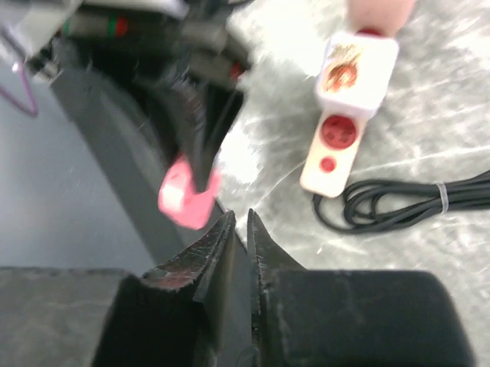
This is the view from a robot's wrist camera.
Operator: Is the pink plug at (x=187, y=208) left or right of the gripper, and by how much in inches? Digits only. Use signs: + is right.
Robot: -1.6
